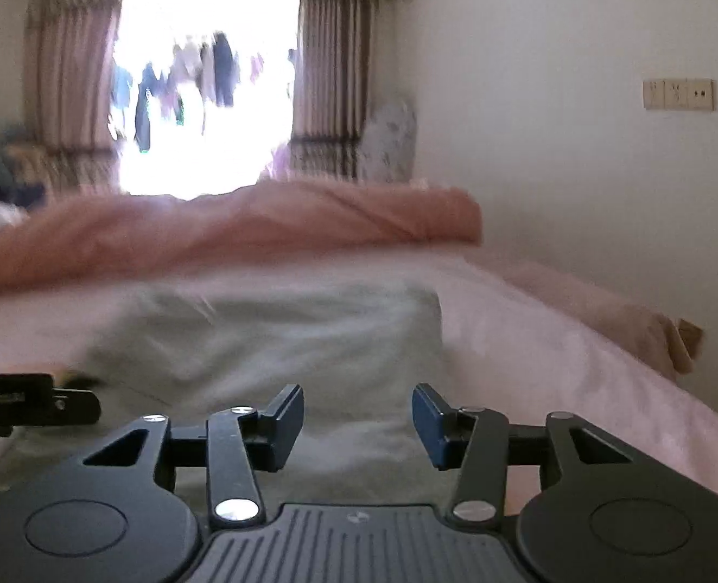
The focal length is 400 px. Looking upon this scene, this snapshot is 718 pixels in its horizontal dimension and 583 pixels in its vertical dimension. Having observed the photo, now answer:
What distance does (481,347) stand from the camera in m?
0.45

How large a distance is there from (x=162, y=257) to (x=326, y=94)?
7.036ft

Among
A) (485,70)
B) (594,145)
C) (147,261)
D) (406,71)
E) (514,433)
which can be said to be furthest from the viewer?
(406,71)

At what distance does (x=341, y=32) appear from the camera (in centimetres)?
236.0

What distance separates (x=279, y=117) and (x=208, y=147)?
0.57m

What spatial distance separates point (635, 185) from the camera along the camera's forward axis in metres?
1.09

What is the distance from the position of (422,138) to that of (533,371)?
216.0cm

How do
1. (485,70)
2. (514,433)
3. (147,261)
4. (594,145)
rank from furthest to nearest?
(485,70) → (594,145) → (147,261) → (514,433)

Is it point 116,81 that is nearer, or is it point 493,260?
point 493,260

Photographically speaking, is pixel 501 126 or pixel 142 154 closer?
pixel 501 126

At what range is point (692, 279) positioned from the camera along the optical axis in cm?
92.2

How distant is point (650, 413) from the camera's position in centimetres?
29.6

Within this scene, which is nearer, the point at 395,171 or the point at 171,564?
the point at 171,564

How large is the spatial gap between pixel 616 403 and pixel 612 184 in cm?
117.5

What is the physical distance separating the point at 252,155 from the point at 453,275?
2.49 m

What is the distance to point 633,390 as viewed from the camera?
1.106 ft

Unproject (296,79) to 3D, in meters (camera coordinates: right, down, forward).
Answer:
(-0.408, -1.405, 2.388)

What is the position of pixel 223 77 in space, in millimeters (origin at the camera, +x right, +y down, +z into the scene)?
(-987, -1583, 2552)

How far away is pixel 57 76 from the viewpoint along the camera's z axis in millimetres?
1685

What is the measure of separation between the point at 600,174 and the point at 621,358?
1.12 meters

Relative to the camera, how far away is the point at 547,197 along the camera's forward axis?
146.4 cm

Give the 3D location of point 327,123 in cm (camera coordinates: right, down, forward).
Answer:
(-20.5, -111.8, 251.0)

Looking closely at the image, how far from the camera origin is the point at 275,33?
2499mm
